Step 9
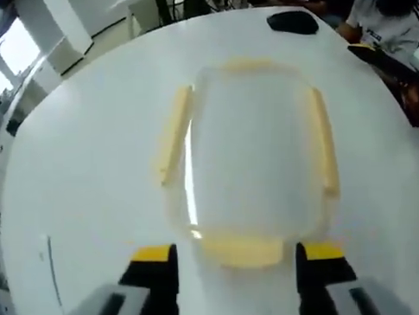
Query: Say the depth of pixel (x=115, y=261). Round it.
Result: About 15 centimetres.
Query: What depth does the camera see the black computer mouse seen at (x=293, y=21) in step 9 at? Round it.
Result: Approximately 23 centimetres.
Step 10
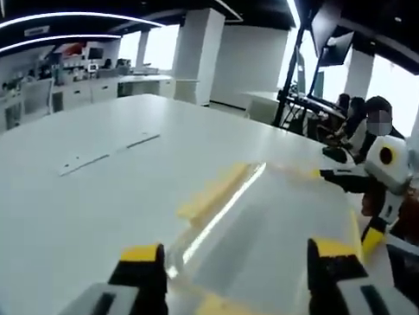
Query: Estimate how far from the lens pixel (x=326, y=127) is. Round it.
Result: The depth is 188 centimetres.
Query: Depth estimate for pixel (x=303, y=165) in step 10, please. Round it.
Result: Looks like 43 centimetres.
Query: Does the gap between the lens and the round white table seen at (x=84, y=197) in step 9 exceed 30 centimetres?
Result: no
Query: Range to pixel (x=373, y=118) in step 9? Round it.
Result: Roughly 15 centimetres.
